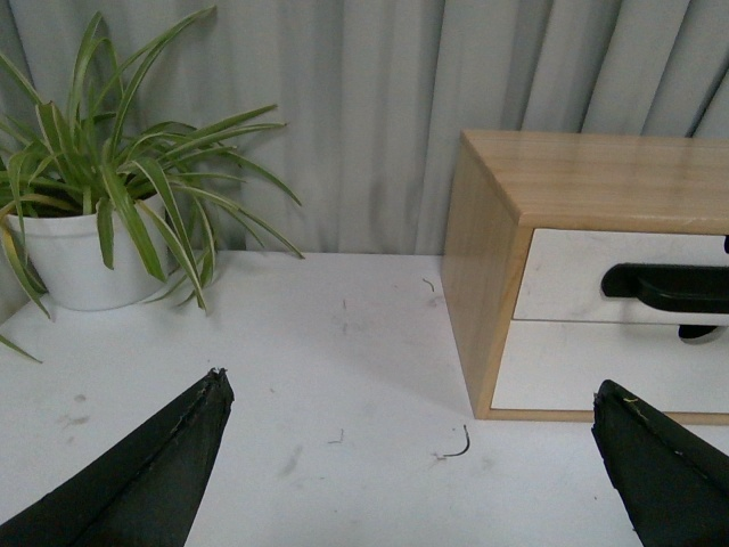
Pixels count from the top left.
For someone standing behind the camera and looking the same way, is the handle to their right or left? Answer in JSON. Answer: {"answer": "right"}
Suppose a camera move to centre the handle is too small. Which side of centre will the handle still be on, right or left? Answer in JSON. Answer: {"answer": "right"}
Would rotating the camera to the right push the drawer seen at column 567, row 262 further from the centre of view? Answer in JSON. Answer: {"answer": "no"}
